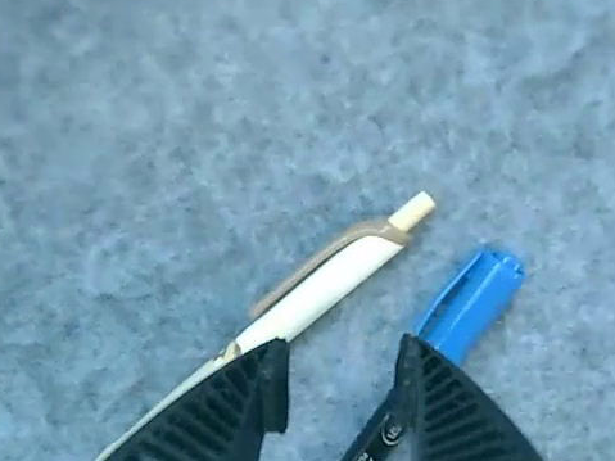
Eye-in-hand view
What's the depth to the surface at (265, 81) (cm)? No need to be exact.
about 16 cm
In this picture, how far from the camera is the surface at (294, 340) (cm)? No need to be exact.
about 17 cm
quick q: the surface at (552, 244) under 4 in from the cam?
no
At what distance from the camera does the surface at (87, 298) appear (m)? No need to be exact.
about 0.18 m
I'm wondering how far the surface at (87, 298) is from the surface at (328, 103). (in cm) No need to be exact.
about 9 cm
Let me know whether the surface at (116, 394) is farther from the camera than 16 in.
no
